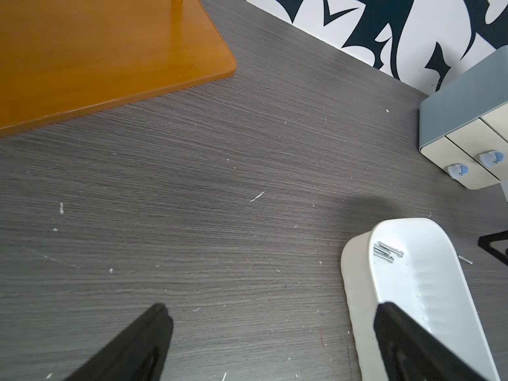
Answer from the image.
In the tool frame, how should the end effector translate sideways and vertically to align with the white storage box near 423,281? right 23.7cm; down 18.0cm
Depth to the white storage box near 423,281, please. 33.8cm
